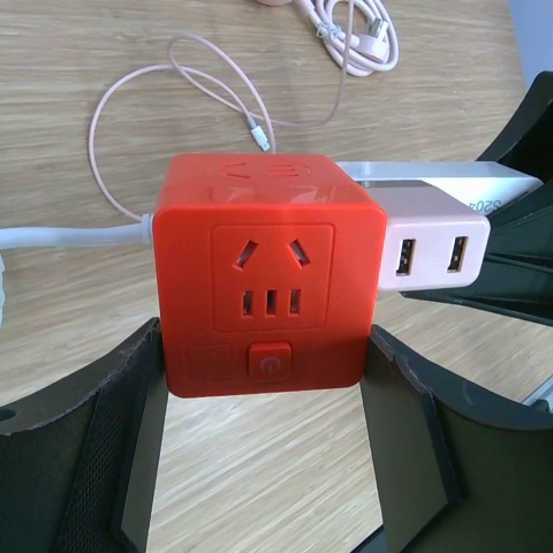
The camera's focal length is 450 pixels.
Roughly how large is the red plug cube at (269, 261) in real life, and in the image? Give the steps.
True size ≈ 7.2 cm
Endpoints: (269, 154), (269, 391)
Size in the image = 391 - 154 = 237 px
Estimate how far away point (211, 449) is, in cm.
33.3
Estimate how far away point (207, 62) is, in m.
0.356
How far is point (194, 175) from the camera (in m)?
0.124
